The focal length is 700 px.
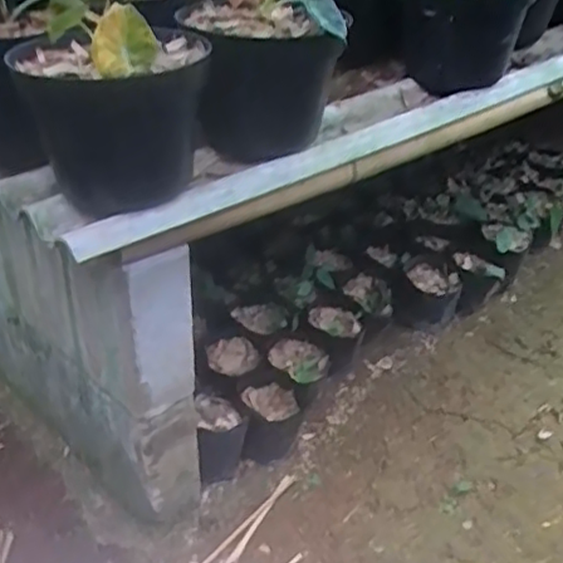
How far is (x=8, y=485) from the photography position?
0.938 meters

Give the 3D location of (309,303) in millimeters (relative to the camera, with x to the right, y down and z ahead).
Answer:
(43, 34, 1082)

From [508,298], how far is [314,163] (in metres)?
0.631

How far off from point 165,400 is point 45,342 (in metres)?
0.207

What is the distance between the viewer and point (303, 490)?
0.922 metres

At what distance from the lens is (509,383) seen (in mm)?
1082

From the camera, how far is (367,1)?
0.888m

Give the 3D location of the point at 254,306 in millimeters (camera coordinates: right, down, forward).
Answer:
(-41, 38, 1066)

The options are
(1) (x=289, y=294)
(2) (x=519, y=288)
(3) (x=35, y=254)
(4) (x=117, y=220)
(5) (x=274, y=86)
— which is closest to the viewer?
(4) (x=117, y=220)

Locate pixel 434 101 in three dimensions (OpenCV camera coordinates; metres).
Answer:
(0.181, -0.214, 0.855)

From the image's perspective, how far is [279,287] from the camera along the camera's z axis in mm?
1095

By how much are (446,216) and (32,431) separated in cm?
77.1

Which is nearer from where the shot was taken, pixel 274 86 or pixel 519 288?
pixel 274 86

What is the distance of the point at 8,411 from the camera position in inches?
40.30

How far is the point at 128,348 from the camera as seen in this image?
2.265 ft

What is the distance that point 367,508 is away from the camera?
2.979 feet

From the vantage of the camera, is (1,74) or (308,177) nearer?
(1,74)

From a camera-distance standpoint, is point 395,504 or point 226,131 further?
point 395,504

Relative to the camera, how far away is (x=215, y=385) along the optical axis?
0.955 metres

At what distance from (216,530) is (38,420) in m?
0.318

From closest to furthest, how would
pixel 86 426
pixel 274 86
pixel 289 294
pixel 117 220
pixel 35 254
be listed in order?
pixel 117 220 < pixel 274 86 < pixel 35 254 < pixel 86 426 < pixel 289 294

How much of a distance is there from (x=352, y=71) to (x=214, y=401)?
18.38 inches

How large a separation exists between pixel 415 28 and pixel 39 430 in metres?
0.730
